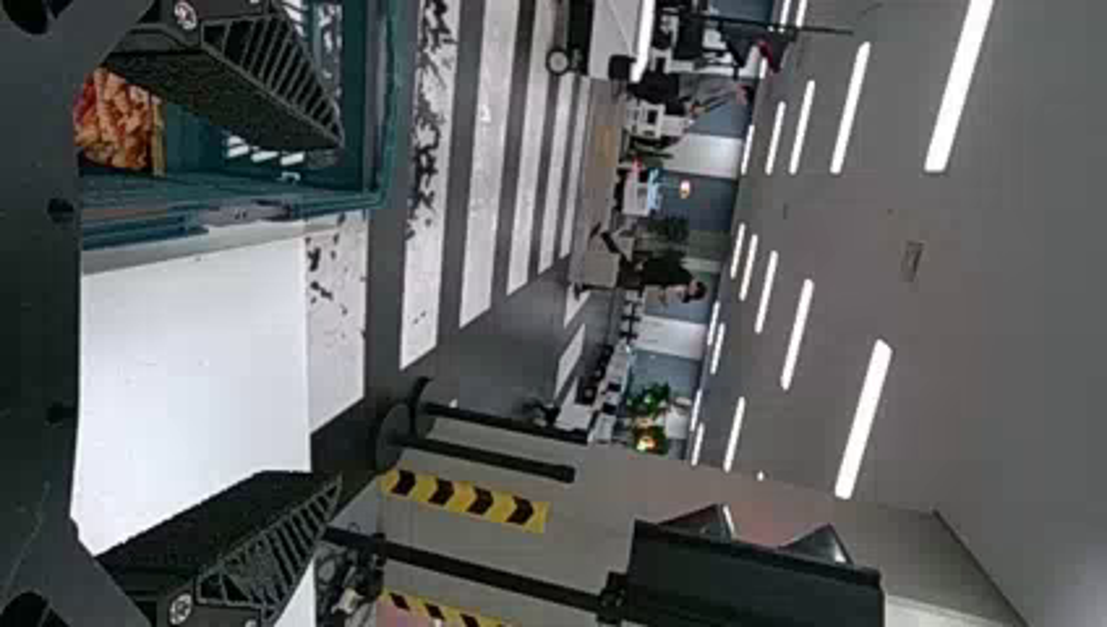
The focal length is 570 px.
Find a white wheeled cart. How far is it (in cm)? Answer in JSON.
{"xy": [609, 24], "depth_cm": 399.3}
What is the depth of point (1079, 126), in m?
2.348
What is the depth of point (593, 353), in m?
11.273
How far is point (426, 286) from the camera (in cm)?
279.4
